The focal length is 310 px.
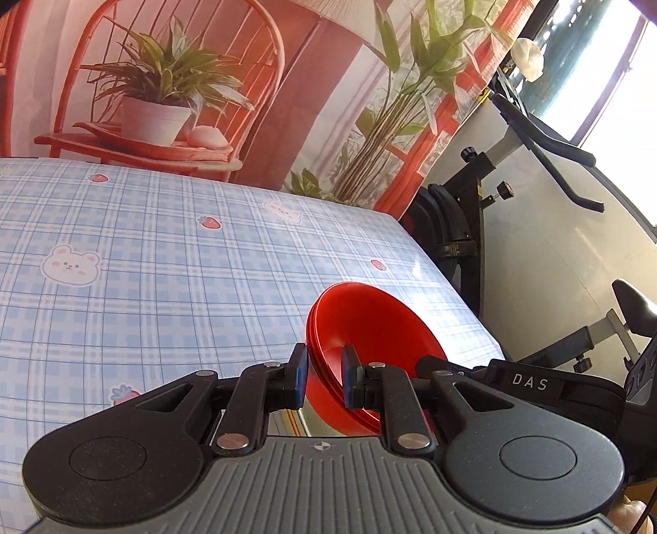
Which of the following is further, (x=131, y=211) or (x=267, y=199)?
(x=267, y=199)

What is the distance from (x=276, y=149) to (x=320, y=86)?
0.528 ft

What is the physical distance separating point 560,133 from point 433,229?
0.78 meters

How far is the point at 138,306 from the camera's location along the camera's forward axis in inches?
9.00

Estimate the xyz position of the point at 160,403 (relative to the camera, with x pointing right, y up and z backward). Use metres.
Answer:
(-0.046, -0.036, -0.073)

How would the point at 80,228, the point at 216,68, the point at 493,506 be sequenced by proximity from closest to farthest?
the point at 493,506 < the point at 80,228 < the point at 216,68

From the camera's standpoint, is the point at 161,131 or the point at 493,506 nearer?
the point at 493,506

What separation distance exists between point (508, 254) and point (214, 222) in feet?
3.21

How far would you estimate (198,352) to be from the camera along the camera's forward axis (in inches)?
9.10

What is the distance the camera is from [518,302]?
0.92 m

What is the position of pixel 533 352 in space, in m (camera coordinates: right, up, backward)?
(0.749, -0.269, -0.880)

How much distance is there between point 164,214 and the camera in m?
0.32

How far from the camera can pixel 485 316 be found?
3.309ft

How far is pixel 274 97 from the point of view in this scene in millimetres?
496

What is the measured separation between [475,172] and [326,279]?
2.111ft

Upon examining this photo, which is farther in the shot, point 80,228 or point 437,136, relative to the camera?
point 437,136

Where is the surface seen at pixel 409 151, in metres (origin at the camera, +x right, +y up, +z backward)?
(0.217, 0.312, -0.702)

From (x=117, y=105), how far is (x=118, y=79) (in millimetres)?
50

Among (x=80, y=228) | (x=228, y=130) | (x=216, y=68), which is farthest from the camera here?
(x=228, y=130)

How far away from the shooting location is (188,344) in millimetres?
232

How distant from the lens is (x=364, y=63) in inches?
19.24

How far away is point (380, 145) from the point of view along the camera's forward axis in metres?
0.67

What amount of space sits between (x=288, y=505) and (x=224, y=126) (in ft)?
1.94
